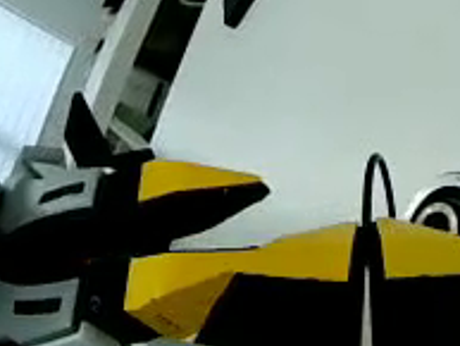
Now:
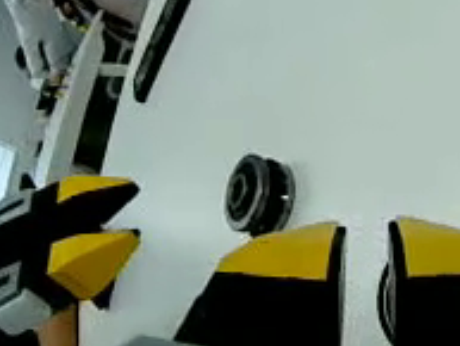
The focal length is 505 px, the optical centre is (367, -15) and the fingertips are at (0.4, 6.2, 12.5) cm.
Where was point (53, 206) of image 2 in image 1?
[132, 203]
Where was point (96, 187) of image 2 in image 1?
[202, 183]
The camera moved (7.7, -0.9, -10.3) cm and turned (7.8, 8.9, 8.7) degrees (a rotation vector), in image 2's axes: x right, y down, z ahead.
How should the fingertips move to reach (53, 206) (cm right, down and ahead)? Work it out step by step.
In image 1: (132, 203)
Lens distortion: large, but it has little effect on this depth
Without the rotation = (132, 203) rotated by (-7.8, -8.9, -8.7) degrees = (53, 362)
Parallax in y = 362 − 206 = 156 px
Pixels from centre = 362 − (-15) = 377 px
Depth = (focal length × move down − pixels from centre × move ahead) / parallax = (505 × (-0.9) − 377 × (-10.3)) / 156 = (-454.5 − (-3883.1)) / 156 = 3428.6 / 156 = 22.0 cm
Right of the camera ≈ -17.3 cm
Down from the camera ≈ 12.2 cm
From the fingertips = (right, down, depth) − fingertips = (-17.3, 12.2, 22.0) − (0.4, 6.2, 12.5) = (-17.7, 6.0, 9.5) cm
Between the fingers? no
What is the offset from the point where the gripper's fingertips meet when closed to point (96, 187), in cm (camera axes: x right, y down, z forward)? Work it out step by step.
In image 1: (202, 183)
Lens distortion: too large to triangulate
Depth ≈ 21.7 cm
Right of the camera ≈ -13.9 cm
Down from the camera ≈ 10.4 cm
From the fingertips = (right, down, depth) − fingertips = (-13.9, 10.4, 21.7) − (0.4, 6.2, 12.5) = (-14.3, 4.2, 9.2) cm
Between the fingers? no
